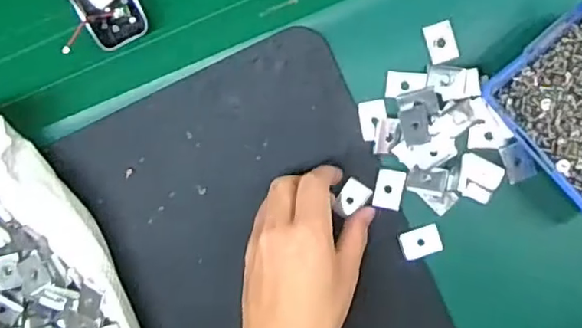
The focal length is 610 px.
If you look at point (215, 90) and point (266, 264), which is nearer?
point (266, 264)

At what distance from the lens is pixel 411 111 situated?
0.443 metres

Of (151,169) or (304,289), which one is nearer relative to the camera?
(304,289)

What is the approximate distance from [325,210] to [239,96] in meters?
0.119

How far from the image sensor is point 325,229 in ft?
1.295

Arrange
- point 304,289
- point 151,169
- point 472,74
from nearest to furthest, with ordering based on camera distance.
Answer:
1. point 304,289
2. point 472,74
3. point 151,169

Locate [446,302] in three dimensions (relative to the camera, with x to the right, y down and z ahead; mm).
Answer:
(117, 104, 459)

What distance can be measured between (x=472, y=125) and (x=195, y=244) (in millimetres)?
228

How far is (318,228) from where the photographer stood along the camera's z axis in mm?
393

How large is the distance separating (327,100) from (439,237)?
131 mm

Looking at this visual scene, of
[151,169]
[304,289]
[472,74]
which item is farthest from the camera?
[151,169]

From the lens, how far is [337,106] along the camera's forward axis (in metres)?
0.454

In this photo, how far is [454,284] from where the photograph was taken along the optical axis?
458 millimetres

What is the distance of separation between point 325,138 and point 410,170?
6.6 cm

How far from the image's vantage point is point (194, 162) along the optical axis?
47.3 cm

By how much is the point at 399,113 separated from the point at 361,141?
3.4 centimetres

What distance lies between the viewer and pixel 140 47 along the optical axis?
49.8cm

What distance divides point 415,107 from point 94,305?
28.1 centimetres

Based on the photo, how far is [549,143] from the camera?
0.418m

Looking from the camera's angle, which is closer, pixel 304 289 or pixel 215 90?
pixel 304 289

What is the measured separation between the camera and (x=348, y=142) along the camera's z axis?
452 mm

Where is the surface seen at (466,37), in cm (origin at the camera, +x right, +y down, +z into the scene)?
(12.7, -9.1, 44.2)

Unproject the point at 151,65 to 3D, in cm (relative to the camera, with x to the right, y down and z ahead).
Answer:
(-11.6, -8.2, 50.9)
